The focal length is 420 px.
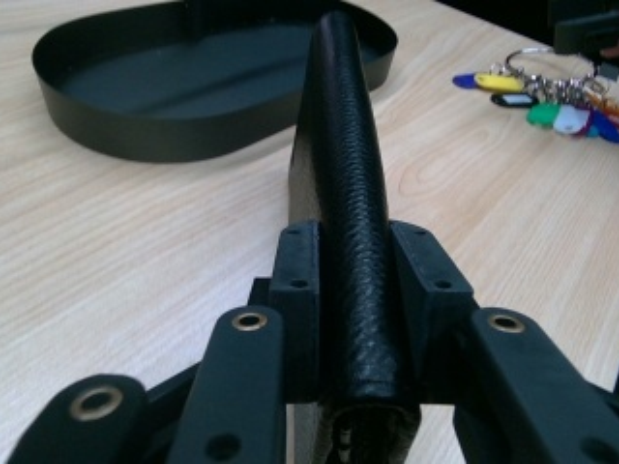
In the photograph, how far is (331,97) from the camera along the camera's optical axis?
0.165 meters

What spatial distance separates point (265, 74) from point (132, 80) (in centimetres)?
10.2

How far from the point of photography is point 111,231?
0.678 feet

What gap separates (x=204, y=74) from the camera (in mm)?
326

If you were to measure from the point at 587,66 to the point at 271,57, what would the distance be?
373mm

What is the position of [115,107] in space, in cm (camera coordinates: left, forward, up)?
(12.9, 27.8, 8.3)

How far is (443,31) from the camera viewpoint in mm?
492

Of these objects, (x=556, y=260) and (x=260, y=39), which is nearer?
(x=556, y=260)

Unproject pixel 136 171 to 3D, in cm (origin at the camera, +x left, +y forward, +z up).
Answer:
(9.9, 23.9, 3.5)

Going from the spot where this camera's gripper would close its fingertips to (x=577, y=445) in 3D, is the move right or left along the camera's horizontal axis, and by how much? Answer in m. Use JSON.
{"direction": "right", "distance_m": 0.020}

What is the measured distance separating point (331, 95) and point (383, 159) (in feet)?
0.417

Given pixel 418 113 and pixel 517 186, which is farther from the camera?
pixel 418 113

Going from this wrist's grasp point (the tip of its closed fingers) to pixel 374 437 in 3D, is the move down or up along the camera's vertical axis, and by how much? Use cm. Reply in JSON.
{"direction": "down", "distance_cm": 3.2}

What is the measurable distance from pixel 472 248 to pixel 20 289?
0.224m

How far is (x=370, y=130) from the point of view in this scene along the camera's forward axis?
15.1cm

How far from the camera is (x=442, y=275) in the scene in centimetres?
8.2

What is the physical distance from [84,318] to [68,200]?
0.246 ft

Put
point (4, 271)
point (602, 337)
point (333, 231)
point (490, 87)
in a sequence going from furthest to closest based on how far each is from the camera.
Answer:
point (490, 87), point (602, 337), point (4, 271), point (333, 231)

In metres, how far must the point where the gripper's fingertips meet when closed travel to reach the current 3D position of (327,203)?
0.020

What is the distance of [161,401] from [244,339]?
0.015m

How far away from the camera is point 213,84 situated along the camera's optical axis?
1.049 feet

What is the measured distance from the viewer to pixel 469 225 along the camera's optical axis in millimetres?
250

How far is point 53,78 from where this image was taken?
0.910 feet

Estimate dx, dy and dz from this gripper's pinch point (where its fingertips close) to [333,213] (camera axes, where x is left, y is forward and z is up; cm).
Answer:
(0.4, 0.3, 1.3)

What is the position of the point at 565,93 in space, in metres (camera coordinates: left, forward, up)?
(-0.240, 0.390, 0.130)

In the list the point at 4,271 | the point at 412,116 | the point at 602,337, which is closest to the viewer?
the point at 4,271
